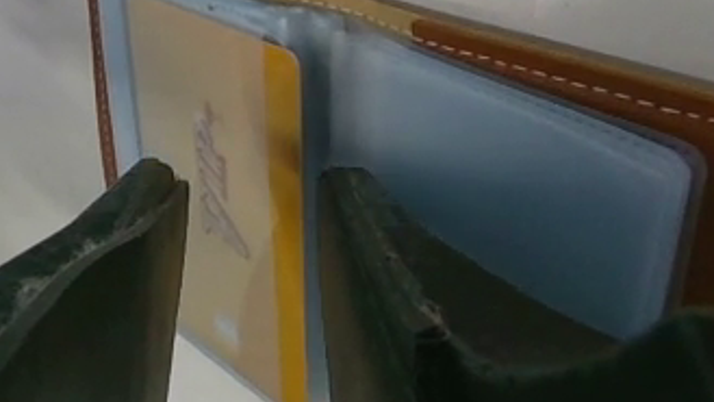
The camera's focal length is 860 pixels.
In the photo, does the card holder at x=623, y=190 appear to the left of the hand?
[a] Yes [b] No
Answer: [b]
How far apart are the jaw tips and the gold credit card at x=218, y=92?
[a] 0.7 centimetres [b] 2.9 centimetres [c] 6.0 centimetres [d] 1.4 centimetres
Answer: [b]
